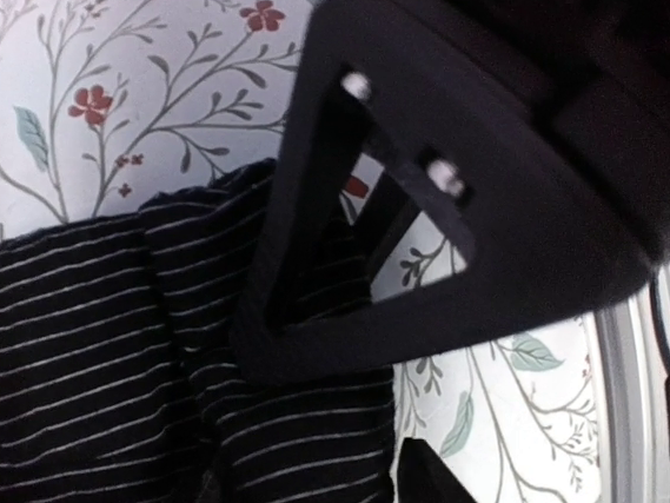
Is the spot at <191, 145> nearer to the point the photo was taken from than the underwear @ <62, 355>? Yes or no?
no
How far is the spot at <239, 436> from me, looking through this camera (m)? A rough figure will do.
roughly 0.08 metres
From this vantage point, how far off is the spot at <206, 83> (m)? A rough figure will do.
roughly 0.12 metres
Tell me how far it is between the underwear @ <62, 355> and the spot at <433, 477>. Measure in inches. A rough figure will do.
roughly 4 inches
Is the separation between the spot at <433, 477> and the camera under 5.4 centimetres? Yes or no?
no
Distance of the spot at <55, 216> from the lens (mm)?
roughly 96 millimetres
